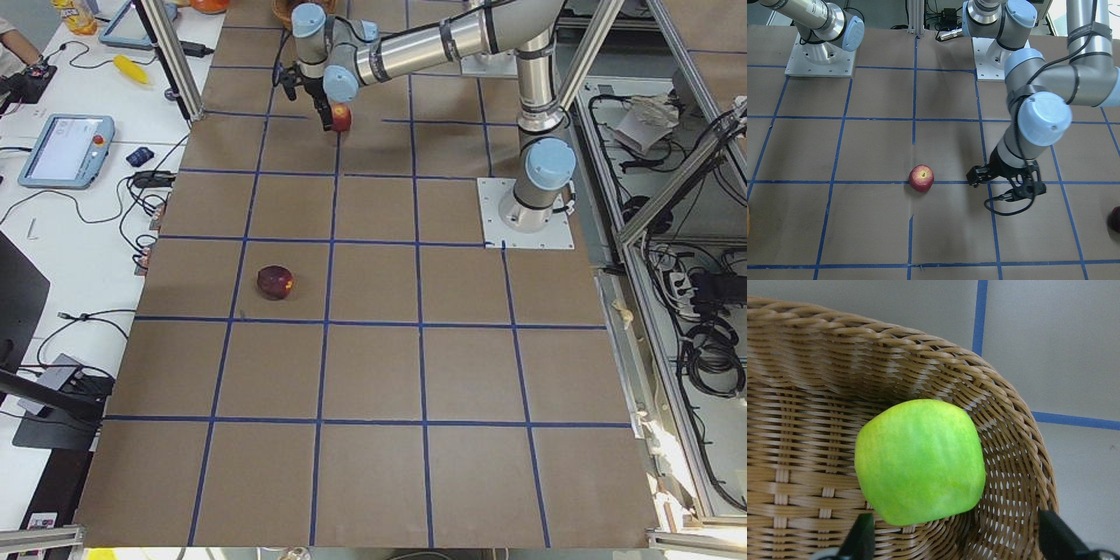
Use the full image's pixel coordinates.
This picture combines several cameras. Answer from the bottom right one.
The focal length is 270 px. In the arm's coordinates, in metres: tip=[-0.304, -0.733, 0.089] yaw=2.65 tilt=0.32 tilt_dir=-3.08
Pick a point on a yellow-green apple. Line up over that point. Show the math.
Yellow-green apple: pixel (919, 461)
Going straight down, the gripper lands at: (949, 512)
Gap right in the image ≈ -0.020 m
Gap up in the image ≈ 0.033 m
Image right, in the arm's axes = (cos(yaw), sin(yaw)) = (cos(2.65), sin(2.65)) = (-0.882, 0.472)
Image up, in the arm's axes = (-sin(yaw), cos(yaw)) = (-0.472, -0.882)
Move = gap right · image right + gap up · image up = -0.020 · (-0.882, 0.472) + 0.033 · (-0.472, -0.882) = (0.002, -0.039) m
New position = tip + move = (-0.304, -0.733) + (0.002, -0.039) = (-0.302, -0.772) m
Distance to move = √(0.002² + (-0.039)²) = 0.039 m
Lined up before moving (within 0.02 m)? 0.039 ≥ 0.02, so no
